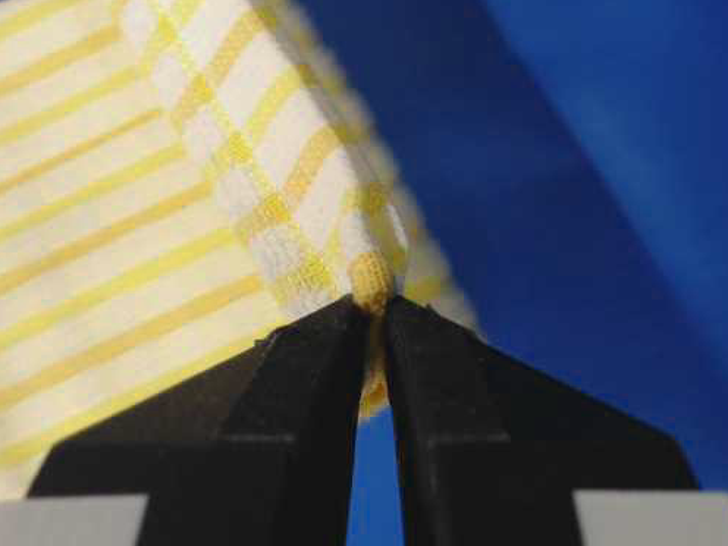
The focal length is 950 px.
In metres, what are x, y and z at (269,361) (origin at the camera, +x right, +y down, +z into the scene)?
(-0.011, 0.011, 0.115)

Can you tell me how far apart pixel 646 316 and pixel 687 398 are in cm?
2.2

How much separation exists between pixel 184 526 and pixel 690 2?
8.60 inches

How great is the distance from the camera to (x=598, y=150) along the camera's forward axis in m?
0.241

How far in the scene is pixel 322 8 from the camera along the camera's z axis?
26.2 centimetres

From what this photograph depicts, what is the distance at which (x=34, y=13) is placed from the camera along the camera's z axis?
251 millimetres

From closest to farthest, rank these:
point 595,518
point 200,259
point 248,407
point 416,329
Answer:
point 595,518 → point 248,407 → point 416,329 → point 200,259

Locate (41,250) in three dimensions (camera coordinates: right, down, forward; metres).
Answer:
(-0.078, -0.005, 0.232)

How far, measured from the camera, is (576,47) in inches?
9.77

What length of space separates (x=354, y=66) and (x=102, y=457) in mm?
188

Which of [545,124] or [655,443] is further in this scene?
[545,124]

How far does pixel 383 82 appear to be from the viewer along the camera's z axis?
0.255 metres

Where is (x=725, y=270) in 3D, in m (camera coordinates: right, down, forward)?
(0.088, -0.001, 0.230)

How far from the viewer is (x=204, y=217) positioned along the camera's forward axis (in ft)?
0.748

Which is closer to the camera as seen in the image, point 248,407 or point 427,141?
point 248,407

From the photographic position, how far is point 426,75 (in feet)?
0.834

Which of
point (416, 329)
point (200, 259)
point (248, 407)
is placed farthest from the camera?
point (200, 259)

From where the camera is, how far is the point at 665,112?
241mm

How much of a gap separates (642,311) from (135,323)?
12.1 centimetres

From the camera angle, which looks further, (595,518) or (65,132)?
(65,132)

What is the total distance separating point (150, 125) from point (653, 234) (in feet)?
0.417

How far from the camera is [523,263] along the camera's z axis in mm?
239

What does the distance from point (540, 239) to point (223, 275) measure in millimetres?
79
